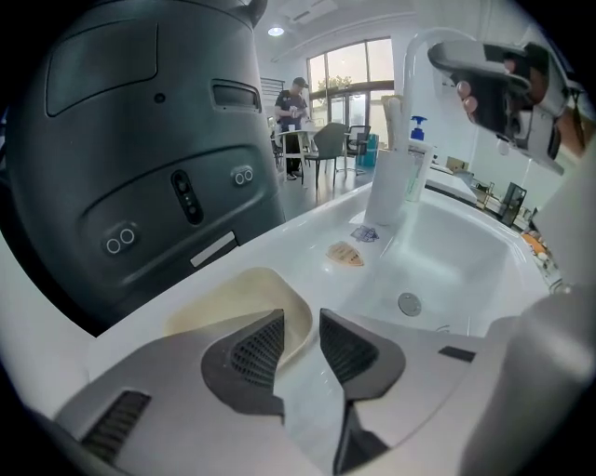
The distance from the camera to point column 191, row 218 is 0.2 m.
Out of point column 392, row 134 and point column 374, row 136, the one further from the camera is point column 374, row 136.
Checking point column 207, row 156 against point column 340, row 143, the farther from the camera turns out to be point column 340, row 143.
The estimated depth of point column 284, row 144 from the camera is 1.8 m.
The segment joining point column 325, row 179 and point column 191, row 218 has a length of 2.3 m.
